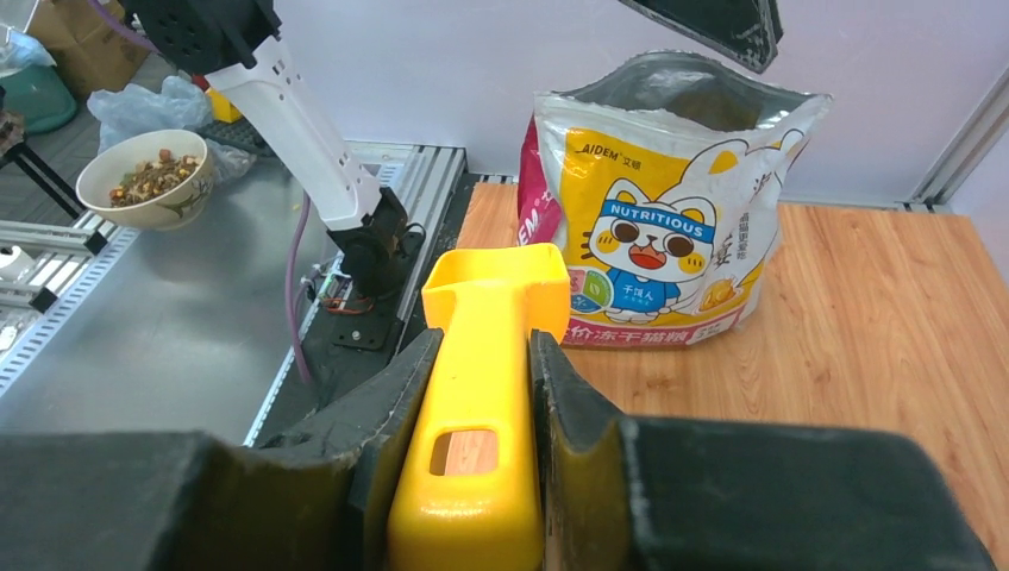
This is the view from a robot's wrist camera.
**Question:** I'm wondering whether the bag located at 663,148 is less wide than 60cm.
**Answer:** Yes

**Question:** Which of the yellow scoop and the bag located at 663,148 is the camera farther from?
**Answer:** The bag

